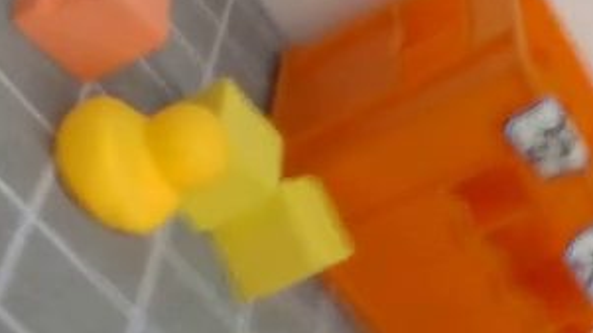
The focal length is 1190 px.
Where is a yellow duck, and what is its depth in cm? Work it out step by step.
Pixel: (129, 164)
Endpoints: (77, 202), (191, 102)
Span in the image = √((191 - 77)² + (202 - 102)²) = 152 px
True span ≈ 5.2 cm
Distance = focal length · true span / span in the image = 1190 · 5.2 / 152 = 40.7 cm
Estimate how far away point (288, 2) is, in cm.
61.7
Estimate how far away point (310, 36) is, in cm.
62.8
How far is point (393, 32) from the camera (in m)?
0.543
